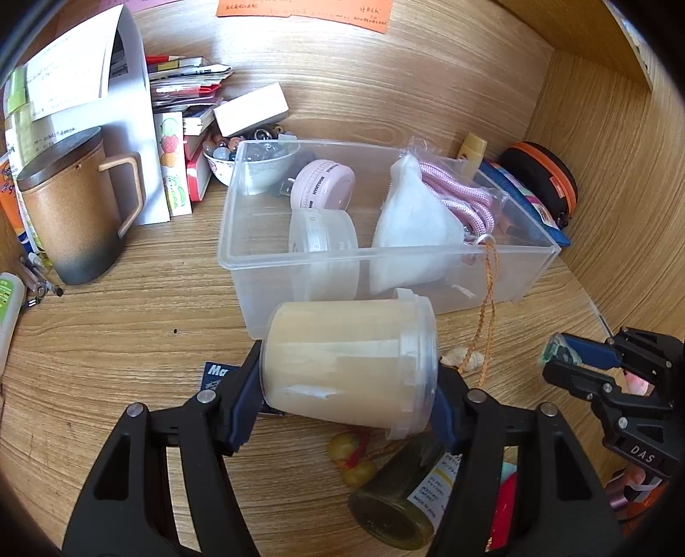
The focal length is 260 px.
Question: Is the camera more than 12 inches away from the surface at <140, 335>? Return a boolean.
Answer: False

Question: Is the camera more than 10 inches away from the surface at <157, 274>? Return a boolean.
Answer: False

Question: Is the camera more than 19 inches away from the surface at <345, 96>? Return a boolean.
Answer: False

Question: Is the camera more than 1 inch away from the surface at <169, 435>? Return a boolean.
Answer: True

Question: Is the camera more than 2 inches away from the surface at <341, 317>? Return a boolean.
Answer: True

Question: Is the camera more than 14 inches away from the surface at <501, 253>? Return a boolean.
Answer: False

